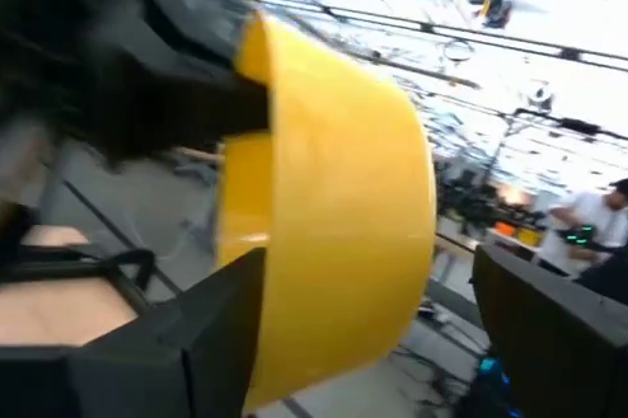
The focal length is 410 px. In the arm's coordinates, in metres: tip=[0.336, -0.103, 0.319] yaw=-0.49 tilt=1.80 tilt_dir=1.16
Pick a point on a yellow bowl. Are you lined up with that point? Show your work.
Yellow bowl: at (327, 202)
Where the gripper would land if lowered straight down: (368, 262)
Error right in the picture ≈ -0.016 m
Error up in the picture ≈ -0.013 m (as if seen from straight overhead; perspective puts the point's pixel above the landing spot)
Picture right, in the arm's axes = (cos(yaw), sin(yaw)) = (cos(-0.49), sin(-0.49)) = (0.882, -0.471)
Picture up, in the arm's axes = (-sin(yaw), cos(yaw)) = (0.471, 0.882)
Move = error right · picture right + error up · picture up = -0.016 · (0.882, -0.471) + (-0.013) · (0.471, 0.882) = (-0.020, -0.004) m
Target = tip + move = (0.336, -0.103) + (-0.020, -0.004) = (0.316, -0.107) m
Length of the move = √((-0.020)² + (-0.004)²) = 0.02040 m
Lined up (within 0.02 m)? 0.02040 ≥ 0.02, so no
